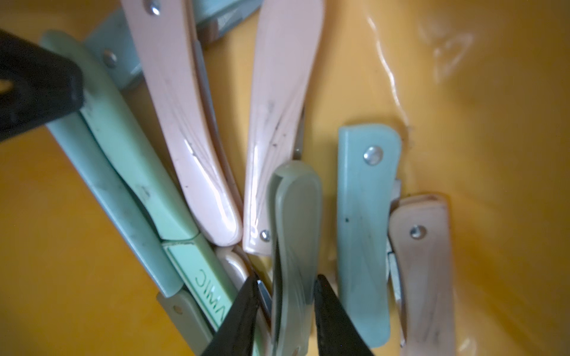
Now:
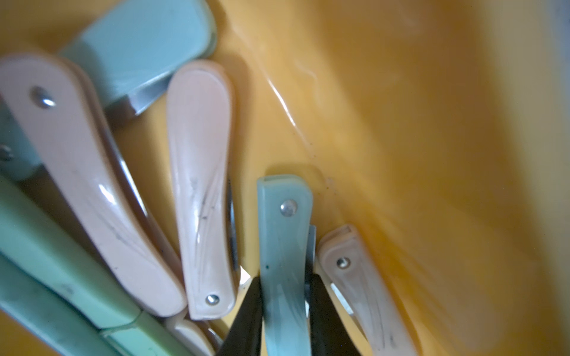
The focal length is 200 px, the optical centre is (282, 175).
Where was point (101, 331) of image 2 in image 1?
[163, 242]
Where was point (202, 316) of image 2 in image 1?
[254, 250]
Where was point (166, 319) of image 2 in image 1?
[217, 248]
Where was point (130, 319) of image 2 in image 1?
[190, 235]
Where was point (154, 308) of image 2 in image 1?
[210, 233]
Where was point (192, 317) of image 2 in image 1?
[245, 249]
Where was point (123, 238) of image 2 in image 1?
[196, 154]
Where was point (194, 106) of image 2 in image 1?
[284, 23]
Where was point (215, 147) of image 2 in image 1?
[298, 71]
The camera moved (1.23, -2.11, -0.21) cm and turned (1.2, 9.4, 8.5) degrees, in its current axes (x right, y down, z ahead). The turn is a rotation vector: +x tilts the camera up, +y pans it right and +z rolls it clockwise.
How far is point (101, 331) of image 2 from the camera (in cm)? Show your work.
Match in image 1: (163, 242)
Lens distortion: small, but non-square pixels can throw off triangulation
Depth ≈ 8.2 cm
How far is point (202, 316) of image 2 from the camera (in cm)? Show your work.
Match in image 1: (254, 250)
Lens distortion: small, but non-square pixels can throw off triangulation
Depth ≈ 8.6 cm
